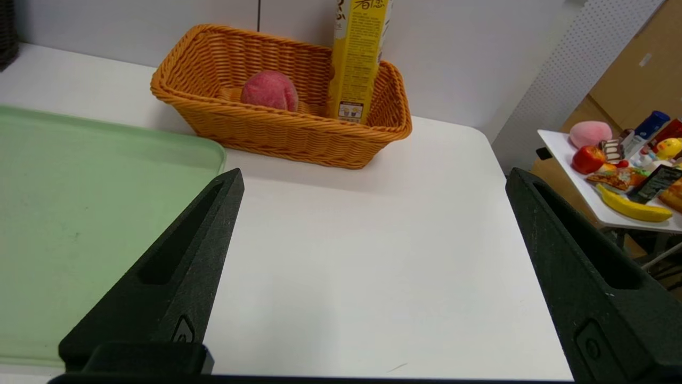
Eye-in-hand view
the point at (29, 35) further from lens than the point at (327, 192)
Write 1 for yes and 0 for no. 1
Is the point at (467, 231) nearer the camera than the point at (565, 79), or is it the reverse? point at (467, 231)
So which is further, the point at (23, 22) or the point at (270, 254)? point at (23, 22)
